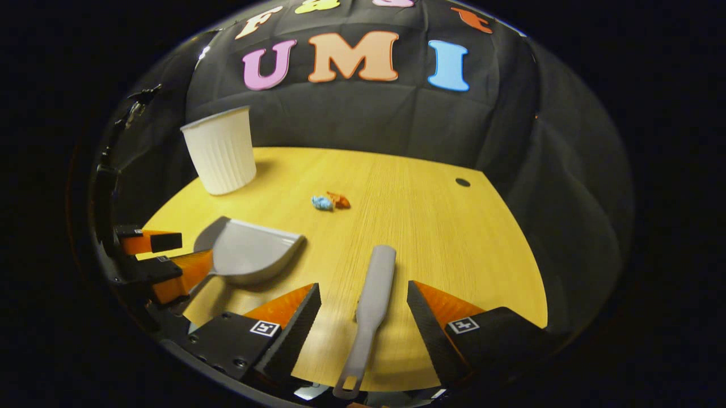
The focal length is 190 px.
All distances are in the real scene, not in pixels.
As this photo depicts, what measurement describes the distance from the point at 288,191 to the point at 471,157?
665 mm

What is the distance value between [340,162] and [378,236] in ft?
1.205

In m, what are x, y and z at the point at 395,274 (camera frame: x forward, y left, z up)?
(0.274, -0.051, -0.122)

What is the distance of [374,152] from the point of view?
662 millimetres

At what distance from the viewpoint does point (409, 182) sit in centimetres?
51.0

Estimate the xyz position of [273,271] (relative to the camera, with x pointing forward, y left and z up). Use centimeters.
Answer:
(24.5, 14.2, -11.2)

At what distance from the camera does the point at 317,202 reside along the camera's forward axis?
385 mm

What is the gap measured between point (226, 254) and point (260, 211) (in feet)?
0.500

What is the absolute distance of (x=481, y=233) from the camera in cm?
35.1

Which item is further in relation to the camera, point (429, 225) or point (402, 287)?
point (429, 225)

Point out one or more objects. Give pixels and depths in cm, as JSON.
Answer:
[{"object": "grey small broom", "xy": [371, 294], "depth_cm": 19.1}, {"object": "white ribbed garbage bin", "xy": [221, 150], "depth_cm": 34.4}, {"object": "dustpan", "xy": [249, 255], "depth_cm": 27.5}]

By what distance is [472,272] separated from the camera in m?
0.269

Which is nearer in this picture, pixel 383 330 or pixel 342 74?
pixel 383 330

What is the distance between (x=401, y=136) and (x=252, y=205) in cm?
53.9

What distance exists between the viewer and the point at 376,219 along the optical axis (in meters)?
0.380

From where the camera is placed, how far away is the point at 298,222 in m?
0.364

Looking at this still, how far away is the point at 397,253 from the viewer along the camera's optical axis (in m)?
0.308

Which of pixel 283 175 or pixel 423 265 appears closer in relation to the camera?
pixel 423 265
